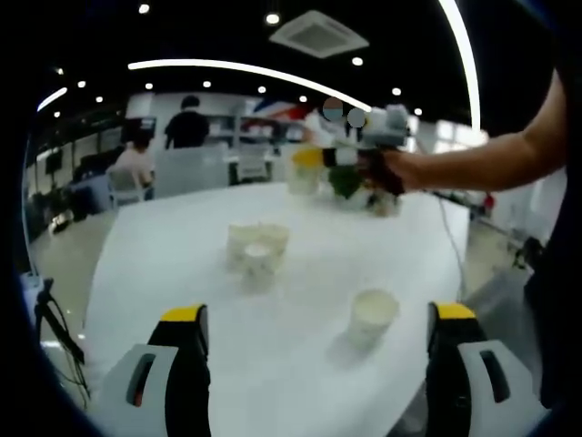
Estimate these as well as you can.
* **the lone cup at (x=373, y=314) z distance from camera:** 23.2 cm
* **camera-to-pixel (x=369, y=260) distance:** 51.0 cm
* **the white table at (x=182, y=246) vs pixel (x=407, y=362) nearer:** pixel (x=407, y=362)
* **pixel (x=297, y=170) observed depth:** 30.1 cm
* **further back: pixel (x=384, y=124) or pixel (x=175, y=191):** pixel (x=175, y=191)
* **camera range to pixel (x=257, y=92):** 463.1 cm
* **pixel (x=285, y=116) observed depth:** 550.6 cm
